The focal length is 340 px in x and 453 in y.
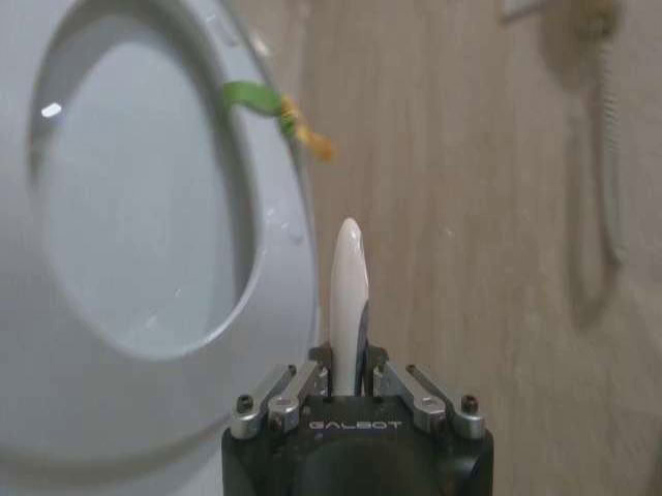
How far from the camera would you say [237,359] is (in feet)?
1.14

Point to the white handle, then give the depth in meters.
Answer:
[349,300], 0.195 meters

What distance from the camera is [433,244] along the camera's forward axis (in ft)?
2.24

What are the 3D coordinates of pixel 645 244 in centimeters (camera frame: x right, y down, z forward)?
(45.9, -0.1, 49.0)

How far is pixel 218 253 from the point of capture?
0.41m

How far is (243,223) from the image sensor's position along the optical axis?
0.42m

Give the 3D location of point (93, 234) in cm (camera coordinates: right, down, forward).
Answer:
(-22.3, -0.8, 31.1)

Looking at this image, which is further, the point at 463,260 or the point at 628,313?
the point at 463,260

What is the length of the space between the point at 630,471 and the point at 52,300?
0.67 m

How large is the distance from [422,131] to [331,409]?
0.69m

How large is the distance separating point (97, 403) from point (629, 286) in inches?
26.08

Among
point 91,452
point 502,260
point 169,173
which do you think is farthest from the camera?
point 502,260

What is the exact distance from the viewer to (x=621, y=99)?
0.53 metres

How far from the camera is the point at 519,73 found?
641 millimetres

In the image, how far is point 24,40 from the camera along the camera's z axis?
0.781 ft

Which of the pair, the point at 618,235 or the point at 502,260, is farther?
the point at 502,260

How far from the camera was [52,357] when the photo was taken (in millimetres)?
228

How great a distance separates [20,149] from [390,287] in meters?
0.61
